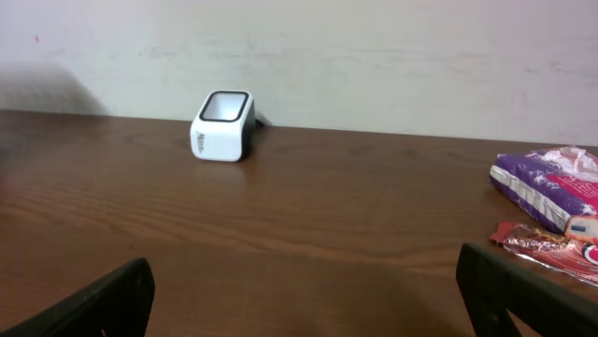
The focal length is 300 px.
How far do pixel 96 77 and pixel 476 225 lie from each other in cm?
77.1

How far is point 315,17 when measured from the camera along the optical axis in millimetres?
524

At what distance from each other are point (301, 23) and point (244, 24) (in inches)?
4.17

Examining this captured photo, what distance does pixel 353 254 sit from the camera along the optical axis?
1.077ft

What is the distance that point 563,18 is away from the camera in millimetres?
459

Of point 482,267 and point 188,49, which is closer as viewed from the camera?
point 482,267

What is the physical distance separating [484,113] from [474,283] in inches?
22.09

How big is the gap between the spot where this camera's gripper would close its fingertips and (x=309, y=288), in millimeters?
213

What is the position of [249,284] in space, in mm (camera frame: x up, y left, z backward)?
(-115, 46, -297)

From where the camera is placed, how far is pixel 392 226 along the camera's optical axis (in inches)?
14.43

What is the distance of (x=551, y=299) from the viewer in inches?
2.42

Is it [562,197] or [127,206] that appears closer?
[562,197]

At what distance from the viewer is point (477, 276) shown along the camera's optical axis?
85 mm

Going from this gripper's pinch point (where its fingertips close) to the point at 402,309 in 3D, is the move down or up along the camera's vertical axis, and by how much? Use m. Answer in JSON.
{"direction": "down", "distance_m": 0.093}

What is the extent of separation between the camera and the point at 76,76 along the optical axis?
0.670 m

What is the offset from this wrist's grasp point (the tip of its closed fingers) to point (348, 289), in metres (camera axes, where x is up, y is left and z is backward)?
(-0.082, -0.050, -0.195)

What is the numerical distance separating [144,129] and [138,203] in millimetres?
273

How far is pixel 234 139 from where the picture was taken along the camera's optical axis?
48.8 centimetres

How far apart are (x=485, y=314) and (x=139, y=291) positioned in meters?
0.099

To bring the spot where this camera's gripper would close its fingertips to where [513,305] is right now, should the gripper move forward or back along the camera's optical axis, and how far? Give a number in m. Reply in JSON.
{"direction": "back", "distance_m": 0.023}

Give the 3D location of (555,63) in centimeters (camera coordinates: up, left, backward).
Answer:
(16.9, -42.2, -48.9)

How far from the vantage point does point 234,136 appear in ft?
1.593

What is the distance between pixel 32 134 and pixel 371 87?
691mm

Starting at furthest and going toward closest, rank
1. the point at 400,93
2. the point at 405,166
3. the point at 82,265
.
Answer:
the point at 400,93 > the point at 405,166 > the point at 82,265

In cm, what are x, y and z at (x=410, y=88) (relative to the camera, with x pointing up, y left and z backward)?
(14.3, -20.9, -55.1)

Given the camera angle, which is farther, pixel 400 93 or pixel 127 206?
pixel 400 93

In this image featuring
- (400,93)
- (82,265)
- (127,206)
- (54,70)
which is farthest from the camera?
(54,70)
